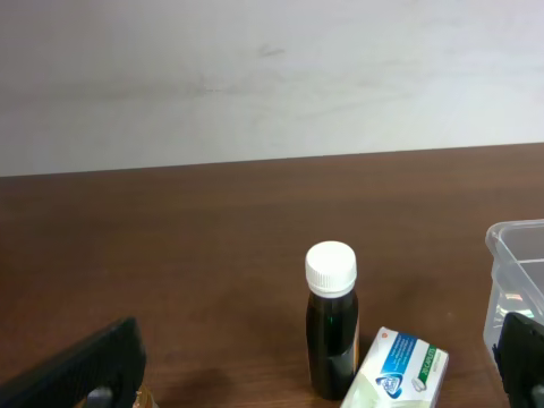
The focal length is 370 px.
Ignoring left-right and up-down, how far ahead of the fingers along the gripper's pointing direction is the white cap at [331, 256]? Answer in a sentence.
The axial distance from the jaws to the white cap at [331, 256] is 109 millimetres.

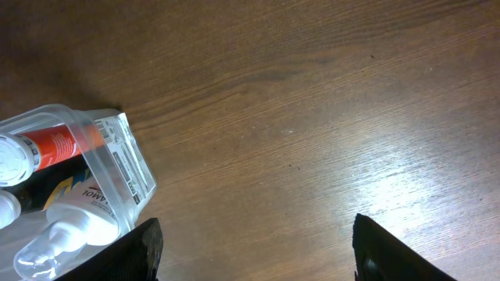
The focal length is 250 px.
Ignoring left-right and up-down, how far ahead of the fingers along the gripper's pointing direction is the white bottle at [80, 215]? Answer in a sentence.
The axial distance from the jaws to the white bottle at [80, 215] is 91 millimetres.

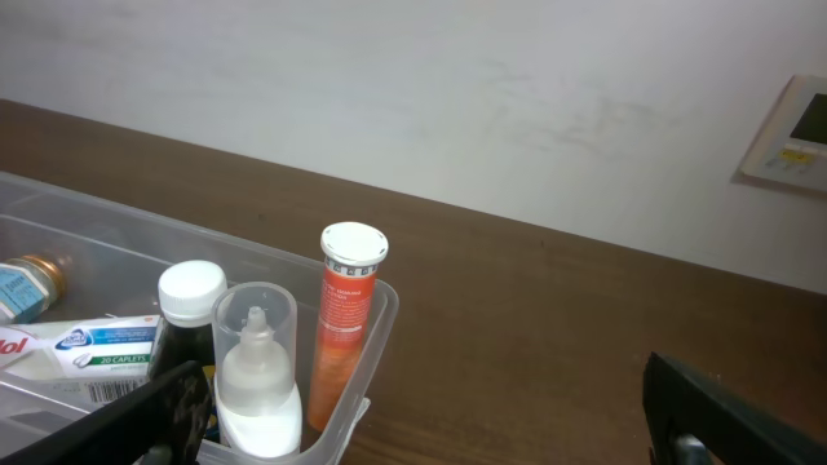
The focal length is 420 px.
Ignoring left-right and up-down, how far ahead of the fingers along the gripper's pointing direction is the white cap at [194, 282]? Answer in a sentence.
The axial distance from the jaws to the white cap at [194, 282] is 105 millimetres.

